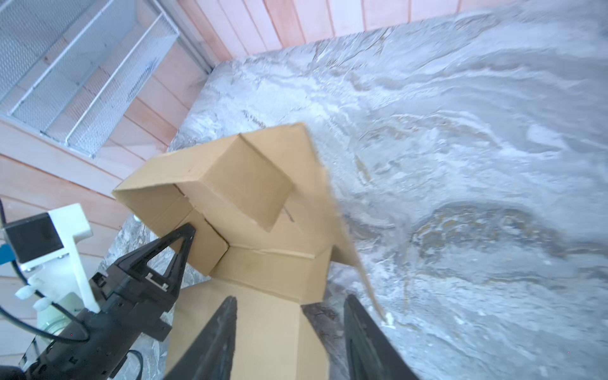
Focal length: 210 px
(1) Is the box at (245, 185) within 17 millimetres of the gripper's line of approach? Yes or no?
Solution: no
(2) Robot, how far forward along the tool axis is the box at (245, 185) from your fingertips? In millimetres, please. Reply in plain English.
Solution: About 61 millimetres along the axis.
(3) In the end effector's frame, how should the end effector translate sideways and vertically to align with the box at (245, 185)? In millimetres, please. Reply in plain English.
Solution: Go 31 millimetres to the left and 27 millimetres up.
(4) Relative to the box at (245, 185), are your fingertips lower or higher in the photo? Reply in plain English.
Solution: The fingertips are lower in the photo.
